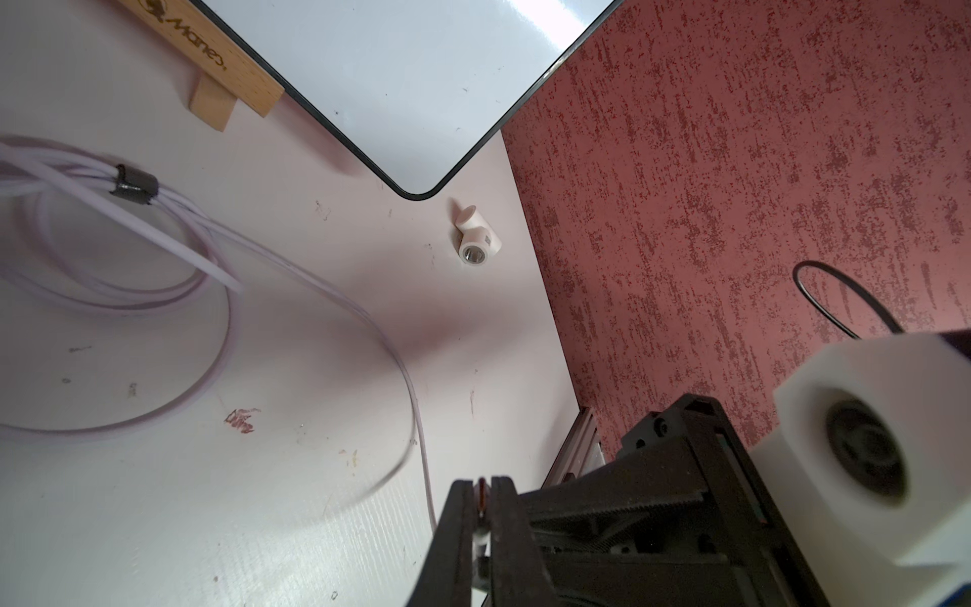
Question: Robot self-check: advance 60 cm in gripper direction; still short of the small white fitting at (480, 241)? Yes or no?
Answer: no

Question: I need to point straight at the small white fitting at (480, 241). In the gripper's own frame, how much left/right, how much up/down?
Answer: left by 0.1 cm, down by 4.2 cm

